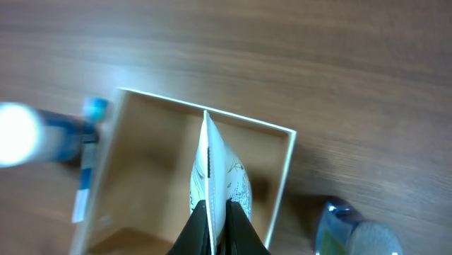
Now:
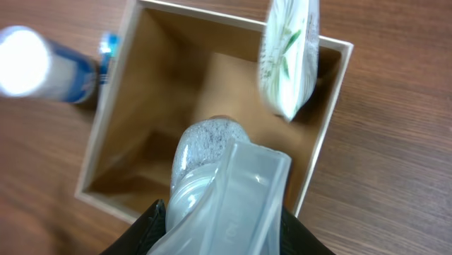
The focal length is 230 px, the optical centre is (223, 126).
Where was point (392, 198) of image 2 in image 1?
hidden
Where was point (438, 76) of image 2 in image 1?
[367, 131]
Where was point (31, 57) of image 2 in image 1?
[23, 129]
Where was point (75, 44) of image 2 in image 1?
[60, 105]
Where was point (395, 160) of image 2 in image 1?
[342, 200]
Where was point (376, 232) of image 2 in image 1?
out of view
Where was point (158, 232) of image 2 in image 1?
on the gripper
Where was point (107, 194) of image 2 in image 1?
[101, 254]
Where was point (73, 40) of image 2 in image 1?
[57, 101]
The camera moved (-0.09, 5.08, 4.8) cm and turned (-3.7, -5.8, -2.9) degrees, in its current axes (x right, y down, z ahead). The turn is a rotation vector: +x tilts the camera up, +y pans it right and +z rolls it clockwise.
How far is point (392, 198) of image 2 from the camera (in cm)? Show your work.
Same point in image 1: hidden, so can't triangulate
Estimated depth ≈ 24.2 cm
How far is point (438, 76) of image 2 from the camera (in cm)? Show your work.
Same point in image 1: (367, 131)
Lens distortion: small
Corrected for the turn = (367, 131) rotated by (3.7, 5.8, 2.9) degrees = (402, 124)
Disparity in y = 124 - 76 = 48 px
Pixels from centre = 124 - 126 = -2 px
Depth = (focal length × move down - pixels from centre × move ahead) / disparity = (230 × 5.08 - (-2) × 4.8) / 48 = (1168.4 - (-9.6)) / 48 = 1178 / 48 = 24.5 cm
